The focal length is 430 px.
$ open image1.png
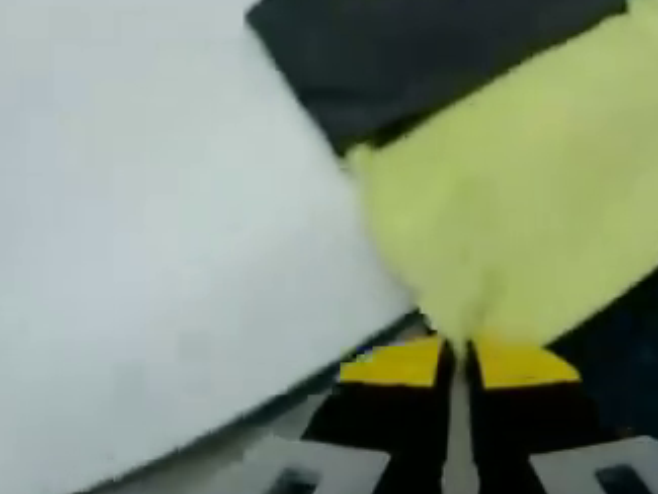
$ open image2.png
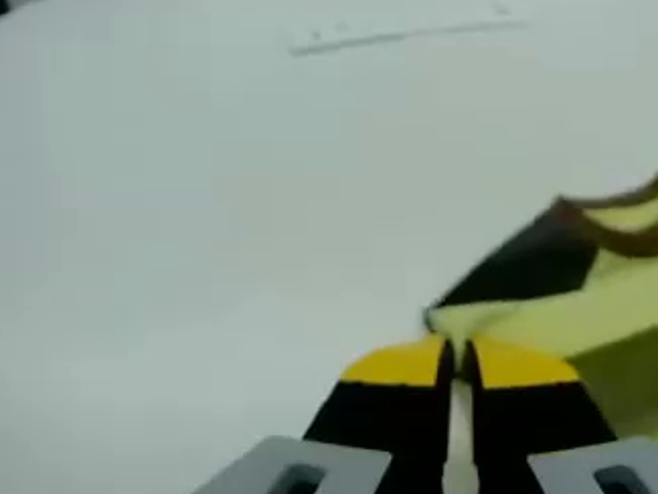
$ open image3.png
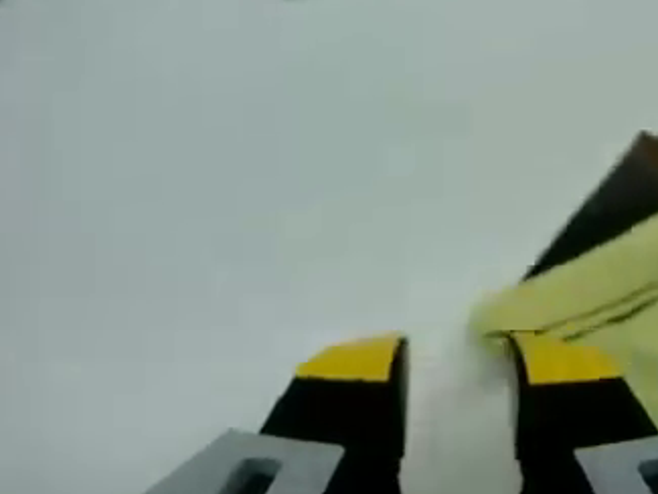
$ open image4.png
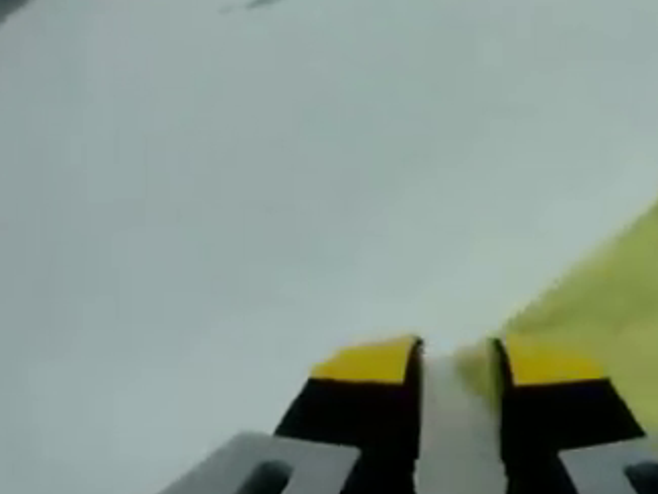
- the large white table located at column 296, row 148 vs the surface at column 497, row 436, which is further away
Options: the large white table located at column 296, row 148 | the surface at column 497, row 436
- the large white table located at column 296, row 148
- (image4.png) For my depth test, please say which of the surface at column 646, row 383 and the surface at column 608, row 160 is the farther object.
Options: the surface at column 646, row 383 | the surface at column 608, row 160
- the surface at column 608, row 160
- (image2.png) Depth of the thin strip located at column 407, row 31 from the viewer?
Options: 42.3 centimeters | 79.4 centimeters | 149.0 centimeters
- 42.3 centimeters
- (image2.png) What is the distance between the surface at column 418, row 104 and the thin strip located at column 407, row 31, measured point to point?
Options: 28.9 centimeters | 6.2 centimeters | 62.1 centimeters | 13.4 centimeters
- 13.4 centimeters
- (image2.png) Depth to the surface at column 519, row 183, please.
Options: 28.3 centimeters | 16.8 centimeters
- 28.3 centimeters
